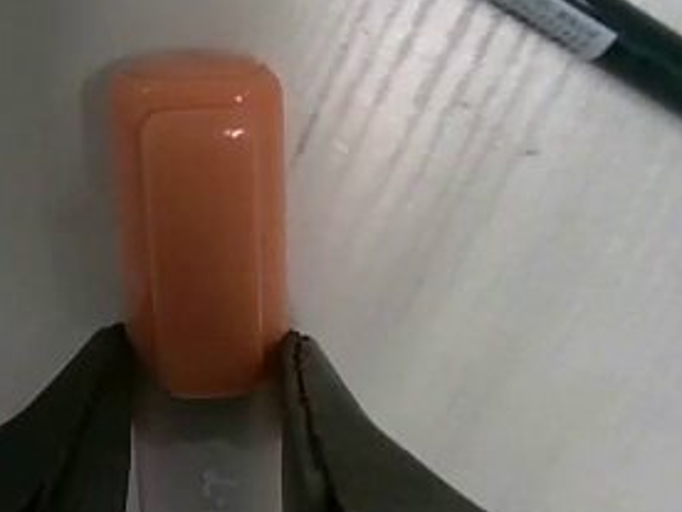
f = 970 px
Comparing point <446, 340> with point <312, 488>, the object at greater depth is point <446, 340>.
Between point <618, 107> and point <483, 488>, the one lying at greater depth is point <483, 488>.
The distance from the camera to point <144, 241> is 13cm.
